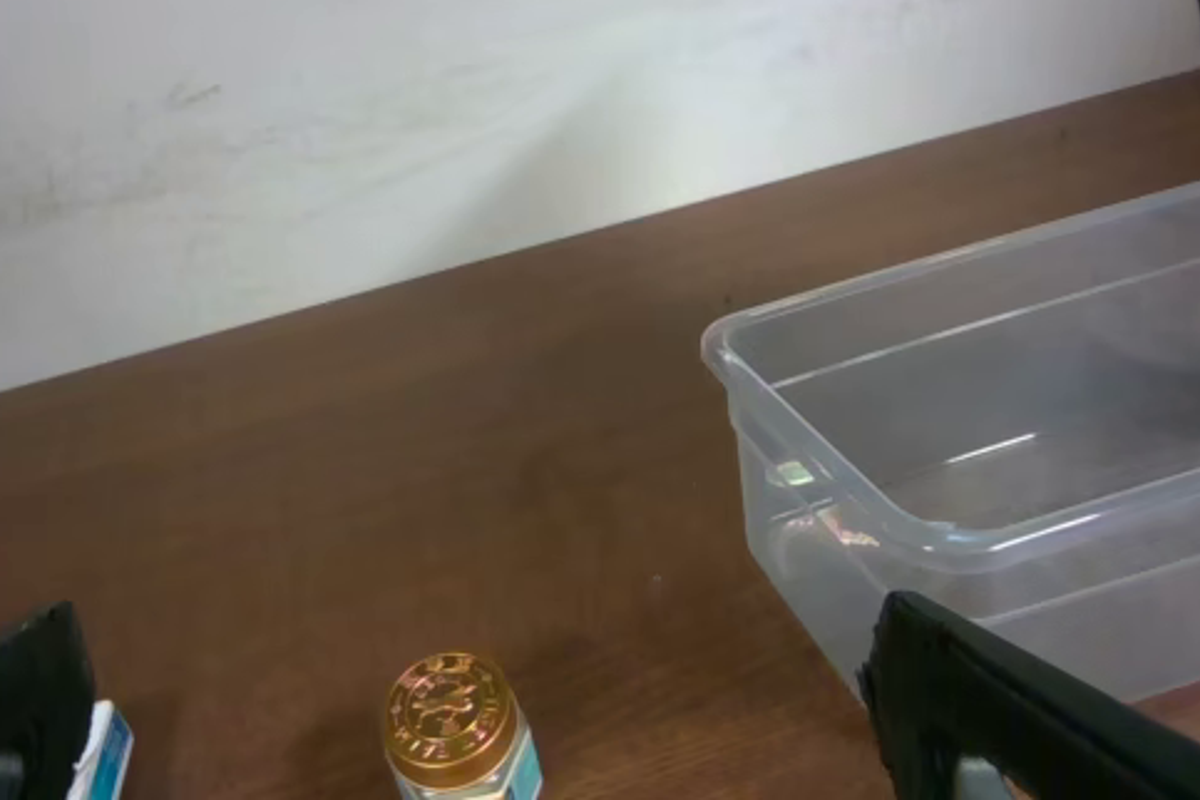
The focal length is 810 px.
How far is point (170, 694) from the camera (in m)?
0.32
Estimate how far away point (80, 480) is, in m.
0.47
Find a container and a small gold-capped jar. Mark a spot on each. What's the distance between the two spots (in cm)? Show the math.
Container: pixel (1007, 455), depth ≈ 34.4 cm
Small gold-capped jar: pixel (460, 746), depth ≈ 21.6 cm
Difference in the image plane ≈ 23.9 cm
Depth difference = 34.4 - 21.6 = 12.8 cm
Straight-line distance = sqrt(difference in the image plane^2 + depth difference^2) = sqrt(23.9^2 + 12.8^2) = 27.1 cm
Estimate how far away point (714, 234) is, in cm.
59.7
